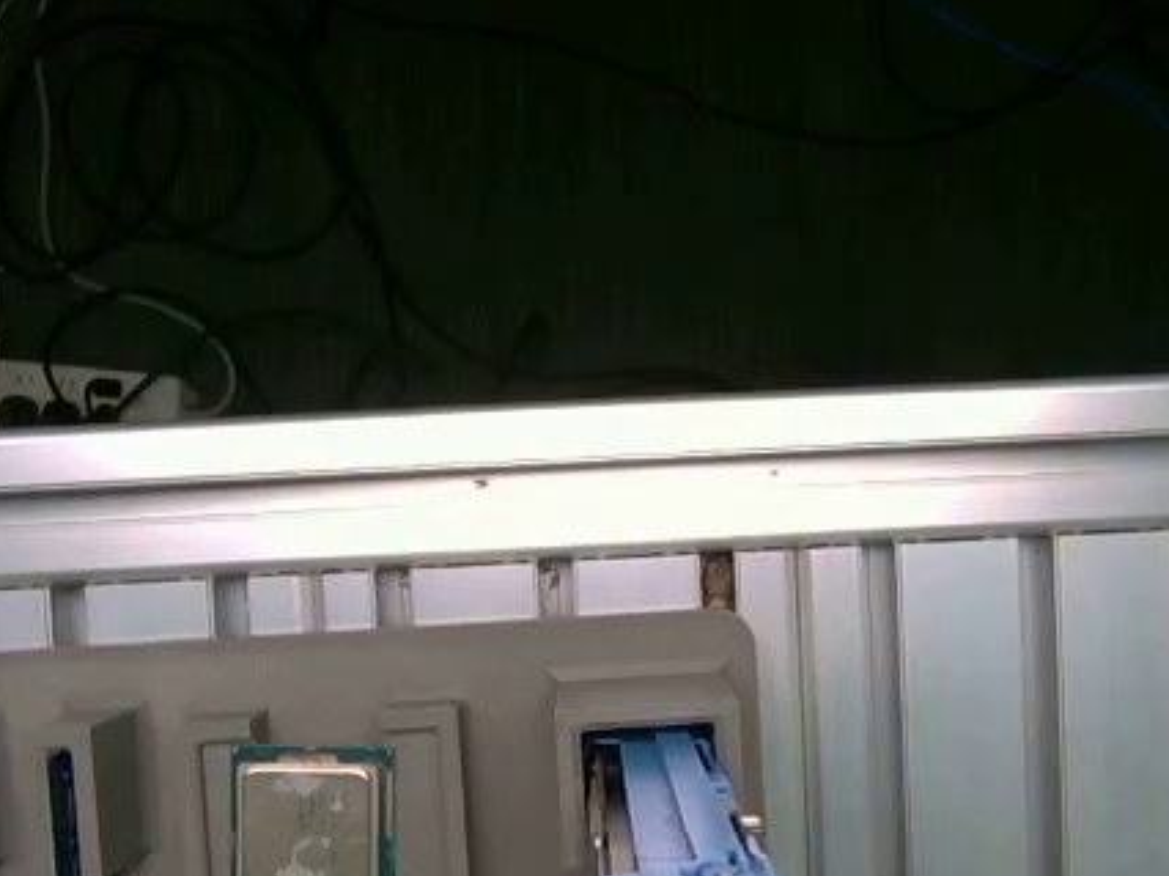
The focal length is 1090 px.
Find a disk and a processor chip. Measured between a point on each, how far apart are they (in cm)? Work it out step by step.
Disk: pixel (687, 827), depth ≈ 16.0 cm
Processor chip: pixel (311, 827), depth ≈ 24.7 cm
Offset in the image plane ≈ 8.6 cm
Depth offset = 24.7 − 16.0 = 8.7 cm
Total distance = √(offset in the image plane² + depth offset²) = √(8.6² + 8.7²) = 12.2 cm
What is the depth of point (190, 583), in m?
0.264
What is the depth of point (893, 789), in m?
0.272
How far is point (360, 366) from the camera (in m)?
1.088
